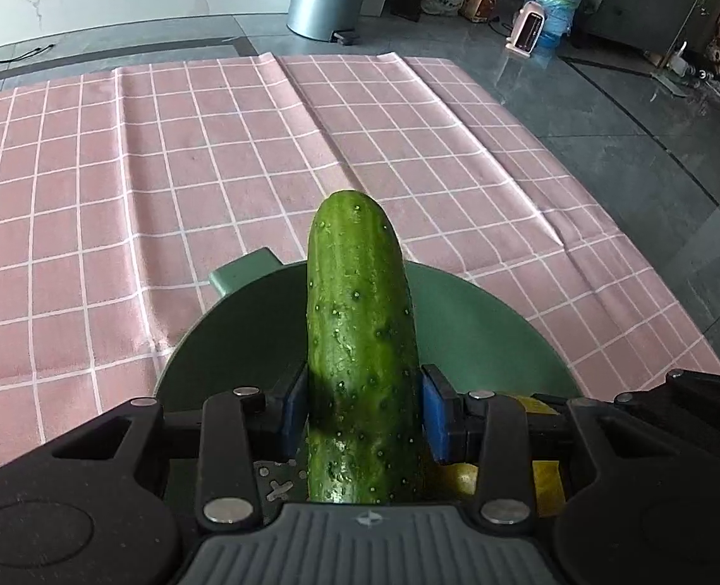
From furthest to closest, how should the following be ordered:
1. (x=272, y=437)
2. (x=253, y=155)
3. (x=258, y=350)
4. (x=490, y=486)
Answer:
(x=253, y=155)
(x=258, y=350)
(x=272, y=437)
(x=490, y=486)

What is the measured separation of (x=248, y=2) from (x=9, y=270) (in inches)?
60.76

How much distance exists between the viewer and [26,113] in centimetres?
34.8

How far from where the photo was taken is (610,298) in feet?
1.248

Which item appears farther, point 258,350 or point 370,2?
point 370,2

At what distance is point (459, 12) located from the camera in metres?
1.945

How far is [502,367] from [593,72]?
8.107 ft

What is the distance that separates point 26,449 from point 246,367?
0.139 m

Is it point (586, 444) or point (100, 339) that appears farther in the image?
point (100, 339)

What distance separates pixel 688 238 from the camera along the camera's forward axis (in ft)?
4.327

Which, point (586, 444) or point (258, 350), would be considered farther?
point (258, 350)

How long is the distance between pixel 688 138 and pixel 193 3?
96.28 inches

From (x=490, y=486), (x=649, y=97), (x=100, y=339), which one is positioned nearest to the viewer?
(x=490, y=486)

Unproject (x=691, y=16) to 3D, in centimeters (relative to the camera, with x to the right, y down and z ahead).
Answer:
(253.7, -205.6, 245.5)

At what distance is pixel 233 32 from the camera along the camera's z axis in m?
1.361

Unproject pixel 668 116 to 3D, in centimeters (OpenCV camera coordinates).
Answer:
(172.1, -95.5, 208.1)

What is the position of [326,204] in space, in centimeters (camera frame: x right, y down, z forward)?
(-1.2, -3.1, 16.4)

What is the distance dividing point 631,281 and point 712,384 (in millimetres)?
294

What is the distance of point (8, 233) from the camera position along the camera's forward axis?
0.273 meters

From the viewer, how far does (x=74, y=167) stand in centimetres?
32.5

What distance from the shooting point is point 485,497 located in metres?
0.065

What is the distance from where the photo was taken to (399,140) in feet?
1.457

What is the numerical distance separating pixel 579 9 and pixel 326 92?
8.058ft
